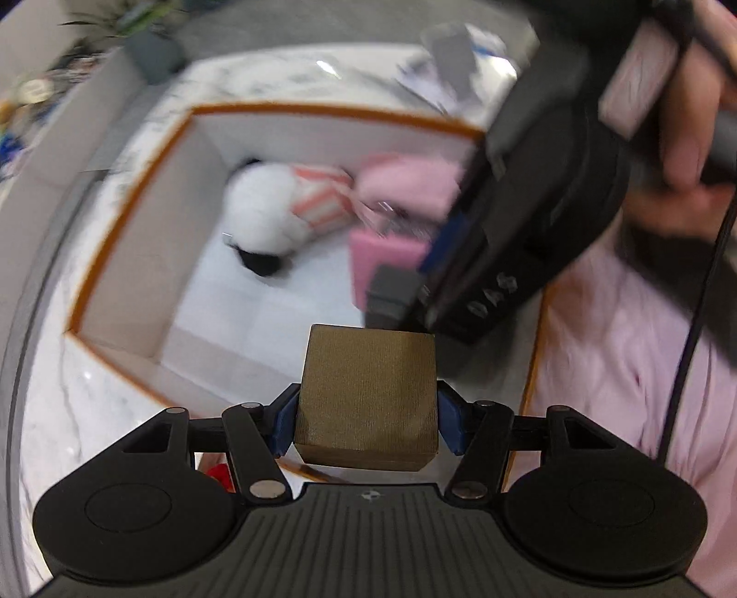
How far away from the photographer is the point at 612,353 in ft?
0.751

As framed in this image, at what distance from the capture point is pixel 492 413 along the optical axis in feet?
0.309

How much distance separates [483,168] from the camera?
0.146 meters

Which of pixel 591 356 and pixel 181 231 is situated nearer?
pixel 591 356

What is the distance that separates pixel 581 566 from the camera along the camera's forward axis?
0.034m

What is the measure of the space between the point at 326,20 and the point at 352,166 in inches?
57.86

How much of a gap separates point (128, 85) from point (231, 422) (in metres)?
1.914

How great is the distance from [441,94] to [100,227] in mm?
460

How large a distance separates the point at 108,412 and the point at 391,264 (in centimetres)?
32.3

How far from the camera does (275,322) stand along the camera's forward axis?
27.4cm

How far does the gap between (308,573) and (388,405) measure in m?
0.086

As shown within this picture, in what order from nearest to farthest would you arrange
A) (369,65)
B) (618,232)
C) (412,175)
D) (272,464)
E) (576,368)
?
(272,464)
(412,175)
(576,368)
(618,232)
(369,65)

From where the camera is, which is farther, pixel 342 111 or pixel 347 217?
pixel 347 217

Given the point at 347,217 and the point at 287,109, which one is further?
the point at 347,217

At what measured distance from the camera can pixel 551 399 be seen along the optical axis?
22.3cm

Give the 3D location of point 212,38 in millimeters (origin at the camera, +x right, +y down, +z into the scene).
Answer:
(-822, -1412, 1247)

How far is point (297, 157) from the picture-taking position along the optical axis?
264 mm

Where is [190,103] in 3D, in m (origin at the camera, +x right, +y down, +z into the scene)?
(-0.273, -0.311, 0.405)

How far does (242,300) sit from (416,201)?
169 millimetres

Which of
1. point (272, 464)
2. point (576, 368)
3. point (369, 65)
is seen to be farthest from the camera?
point (369, 65)

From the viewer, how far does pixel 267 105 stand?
8.32 inches

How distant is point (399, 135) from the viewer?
207 mm

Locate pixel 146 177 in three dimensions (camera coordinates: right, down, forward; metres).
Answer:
(-0.175, -0.102, 0.215)
